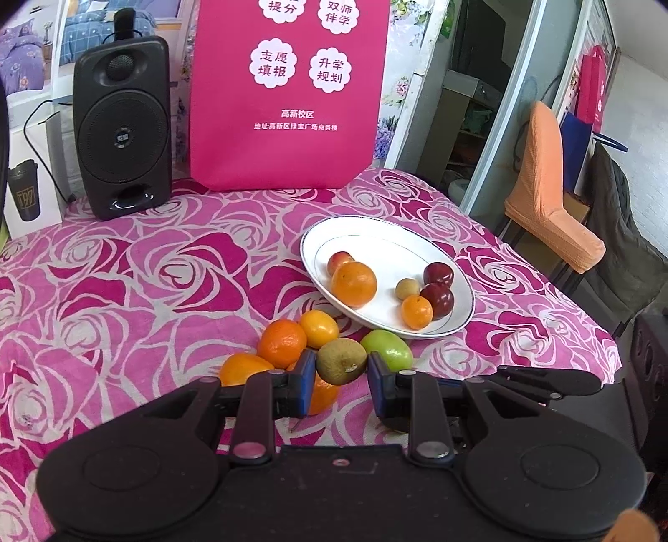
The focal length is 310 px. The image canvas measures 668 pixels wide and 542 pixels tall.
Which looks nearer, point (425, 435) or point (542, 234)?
point (425, 435)

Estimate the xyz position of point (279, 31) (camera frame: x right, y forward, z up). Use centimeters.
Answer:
(-7.9, 29.4, 32.8)

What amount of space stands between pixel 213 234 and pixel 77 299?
17.3cm

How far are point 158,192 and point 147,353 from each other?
0.234 meters

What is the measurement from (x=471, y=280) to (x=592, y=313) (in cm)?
133.7

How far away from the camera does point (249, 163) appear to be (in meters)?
0.387

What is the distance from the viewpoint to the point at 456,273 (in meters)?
0.367

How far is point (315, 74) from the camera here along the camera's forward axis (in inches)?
14.19

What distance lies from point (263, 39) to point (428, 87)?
1897 mm

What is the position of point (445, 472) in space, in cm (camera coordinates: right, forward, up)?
(2.1, 5.3, -3.8)

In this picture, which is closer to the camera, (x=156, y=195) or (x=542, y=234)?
(x=156, y=195)

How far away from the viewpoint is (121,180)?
0.954ft

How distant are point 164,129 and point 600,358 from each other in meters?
0.639

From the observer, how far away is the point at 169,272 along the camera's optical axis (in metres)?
0.276

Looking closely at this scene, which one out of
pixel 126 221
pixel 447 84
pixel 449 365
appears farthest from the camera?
pixel 447 84

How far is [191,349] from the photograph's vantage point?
221 millimetres

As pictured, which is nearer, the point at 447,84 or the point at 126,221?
the point at 126,221

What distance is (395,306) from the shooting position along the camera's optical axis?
0.319 m

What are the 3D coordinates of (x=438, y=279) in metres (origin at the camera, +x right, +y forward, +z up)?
(0.109, 0.339, 0.007)

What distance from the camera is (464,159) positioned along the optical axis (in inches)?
80.91

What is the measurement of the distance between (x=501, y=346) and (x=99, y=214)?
49.8 centimetres

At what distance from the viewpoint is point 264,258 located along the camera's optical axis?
0.323 m

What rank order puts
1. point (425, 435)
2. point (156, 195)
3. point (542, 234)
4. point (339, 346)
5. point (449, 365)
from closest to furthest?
1. point (425, 435)
2. point (339, 346)
3. point (449, 365)
4. point (156, 195)
5. point (542, 234)
